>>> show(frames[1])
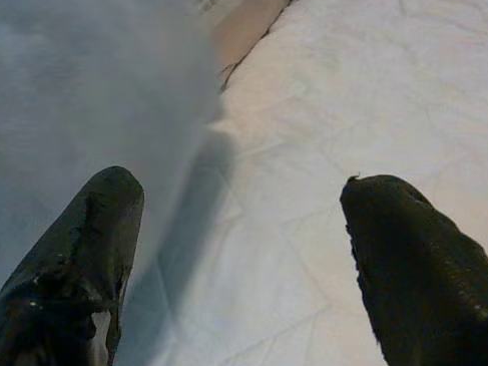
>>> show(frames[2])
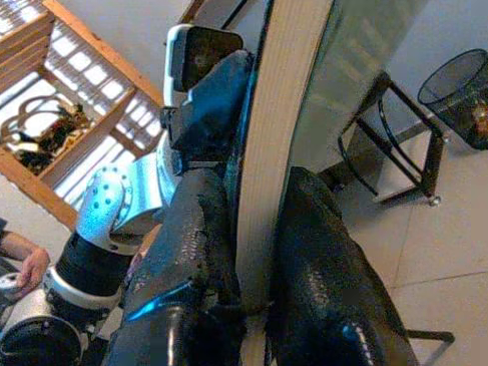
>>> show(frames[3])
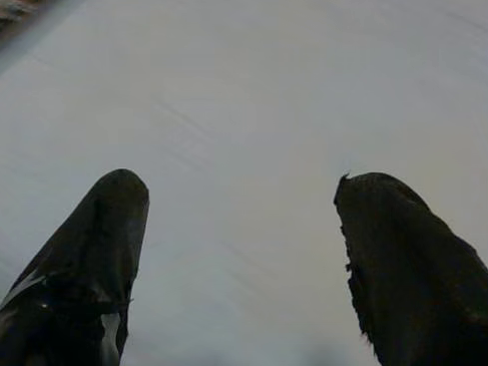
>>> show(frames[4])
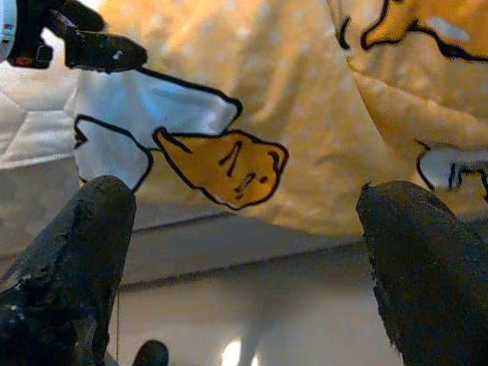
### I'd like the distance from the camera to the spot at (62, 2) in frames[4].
The spot at (62, 2) in frames[4] sits about 27.3 cm away.

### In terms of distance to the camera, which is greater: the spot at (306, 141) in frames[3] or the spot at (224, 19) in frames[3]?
The farther one is the spot at (224, 19) in frames[3].

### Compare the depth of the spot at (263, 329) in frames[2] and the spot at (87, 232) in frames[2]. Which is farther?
That would be the spot at (87, 232) in frames[2].

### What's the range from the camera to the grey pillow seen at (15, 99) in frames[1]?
I'd say 18.6 cm.

